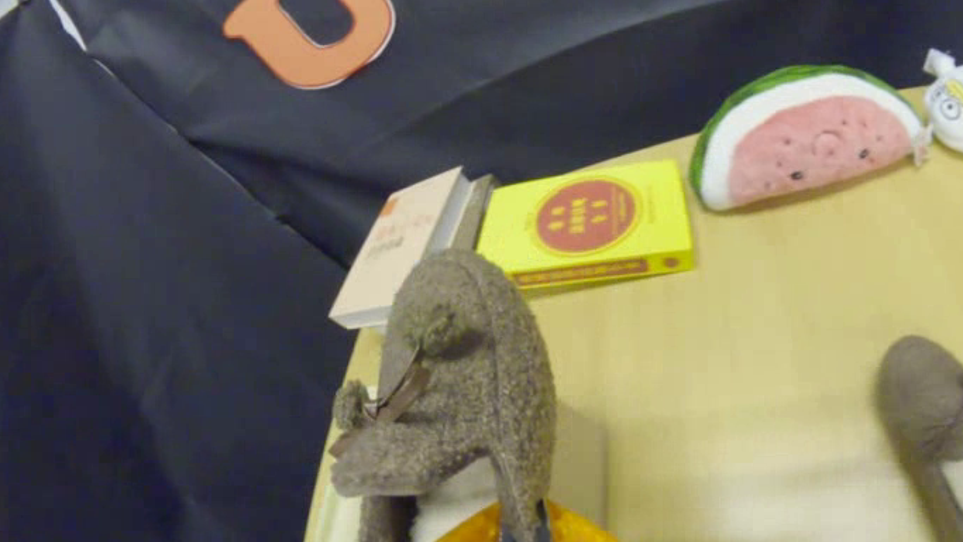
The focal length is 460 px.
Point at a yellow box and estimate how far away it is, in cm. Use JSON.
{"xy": [592, 225], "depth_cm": 52.9}
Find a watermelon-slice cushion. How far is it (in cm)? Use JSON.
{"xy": [812, 126], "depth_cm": 39.2}
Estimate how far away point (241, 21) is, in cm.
53.3
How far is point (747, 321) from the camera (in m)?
0.421
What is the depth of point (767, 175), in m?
0.444
